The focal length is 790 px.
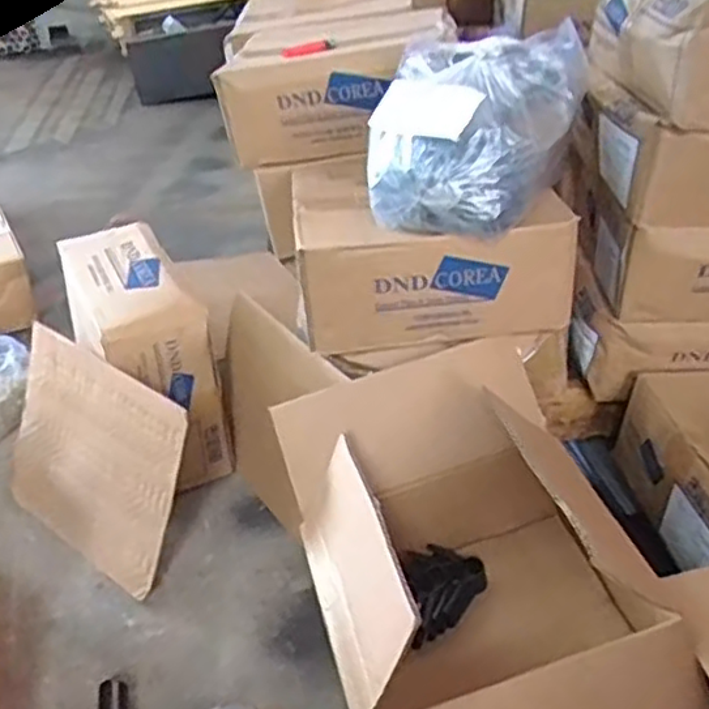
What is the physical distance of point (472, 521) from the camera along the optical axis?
985 millimetres

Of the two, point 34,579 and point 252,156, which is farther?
point 252,156

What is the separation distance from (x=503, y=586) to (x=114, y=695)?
461mm

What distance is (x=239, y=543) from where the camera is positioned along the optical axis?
1.082 metres

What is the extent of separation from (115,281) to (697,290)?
76.6 centimetres

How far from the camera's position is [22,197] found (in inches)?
86.97

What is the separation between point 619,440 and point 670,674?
1.322 feet

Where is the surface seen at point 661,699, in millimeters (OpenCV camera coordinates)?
(275, 309, 696)

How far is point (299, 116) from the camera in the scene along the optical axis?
115.1cm

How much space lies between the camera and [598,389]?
1084 millimetres

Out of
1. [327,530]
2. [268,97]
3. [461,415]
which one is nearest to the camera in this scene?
[327,530]

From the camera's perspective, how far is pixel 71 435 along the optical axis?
1.068 metres

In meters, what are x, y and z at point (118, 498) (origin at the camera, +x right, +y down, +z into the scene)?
(-0.300, 0.182, 1.010)

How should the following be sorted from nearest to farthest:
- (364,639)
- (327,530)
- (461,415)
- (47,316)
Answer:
(364,639), (327,530), (461,415), (47,316)

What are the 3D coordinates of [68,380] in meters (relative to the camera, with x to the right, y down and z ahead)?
(-0.373, 0.034, 1.046)

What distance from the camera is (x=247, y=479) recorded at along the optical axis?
118.3 cm

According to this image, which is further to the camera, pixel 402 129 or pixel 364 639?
pixel 402 129

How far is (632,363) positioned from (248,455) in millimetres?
561

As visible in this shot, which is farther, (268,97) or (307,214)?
(268,97)

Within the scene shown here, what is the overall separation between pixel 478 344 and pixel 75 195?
1642 mm

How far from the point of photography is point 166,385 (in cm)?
104.2

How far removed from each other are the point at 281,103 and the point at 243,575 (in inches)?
25.88

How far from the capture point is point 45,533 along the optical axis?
3.636 ft
